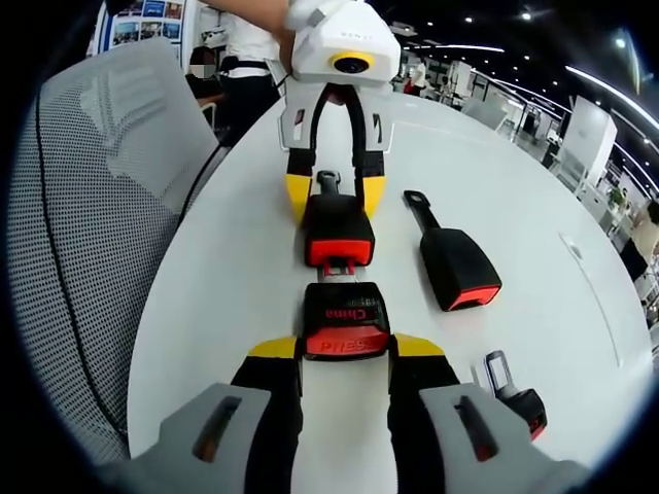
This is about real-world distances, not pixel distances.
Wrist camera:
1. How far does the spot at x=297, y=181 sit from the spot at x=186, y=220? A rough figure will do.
Approximately 137 millimeters
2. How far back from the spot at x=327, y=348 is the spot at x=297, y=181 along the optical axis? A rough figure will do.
Approximately 66 millimeters
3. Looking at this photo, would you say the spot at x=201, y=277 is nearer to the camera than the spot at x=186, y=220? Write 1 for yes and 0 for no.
1
